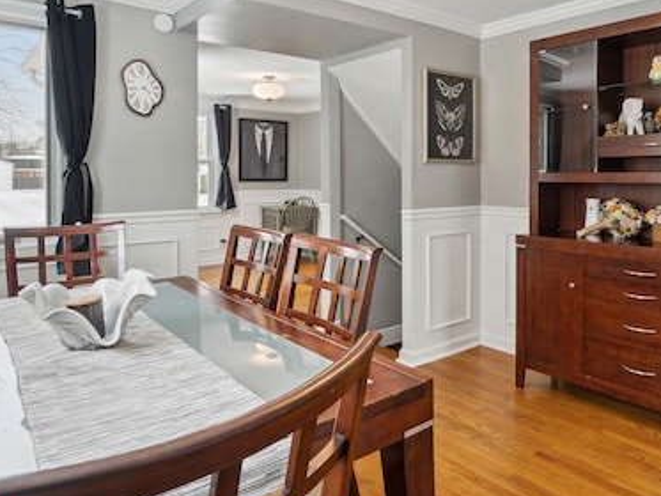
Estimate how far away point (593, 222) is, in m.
3.131
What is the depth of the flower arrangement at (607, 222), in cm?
291.6
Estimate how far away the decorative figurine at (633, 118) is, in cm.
295.7
